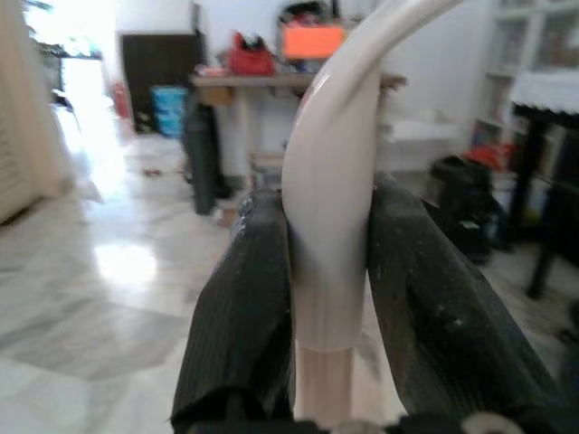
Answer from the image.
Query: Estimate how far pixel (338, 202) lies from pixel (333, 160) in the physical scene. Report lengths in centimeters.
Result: 0.9 centimeters.
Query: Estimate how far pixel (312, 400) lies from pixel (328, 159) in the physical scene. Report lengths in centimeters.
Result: 7.5 centimeters.
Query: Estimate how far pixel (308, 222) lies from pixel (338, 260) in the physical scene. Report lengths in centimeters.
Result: 1.3 centimeters.
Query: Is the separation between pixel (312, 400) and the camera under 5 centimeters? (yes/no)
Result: No.
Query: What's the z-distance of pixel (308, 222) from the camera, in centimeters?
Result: 8.1 centimeters.
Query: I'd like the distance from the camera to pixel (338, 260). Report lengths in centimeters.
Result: 8.5 centimeters.
